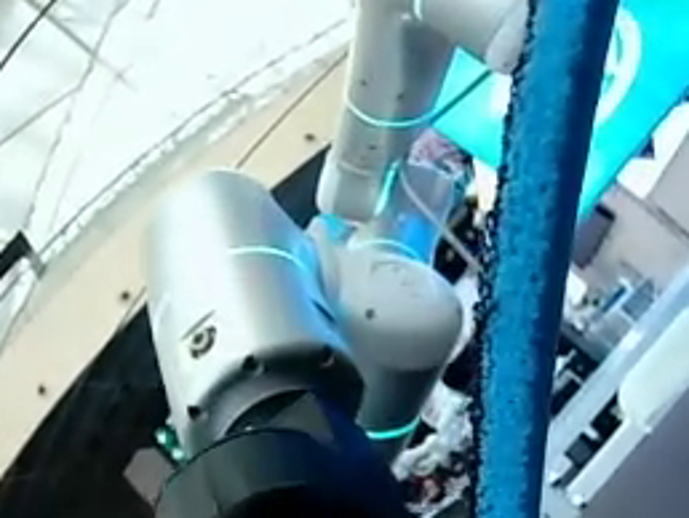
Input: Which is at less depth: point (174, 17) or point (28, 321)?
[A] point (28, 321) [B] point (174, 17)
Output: B
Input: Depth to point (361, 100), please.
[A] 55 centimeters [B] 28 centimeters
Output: A
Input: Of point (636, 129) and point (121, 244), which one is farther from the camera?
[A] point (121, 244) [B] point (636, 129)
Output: A
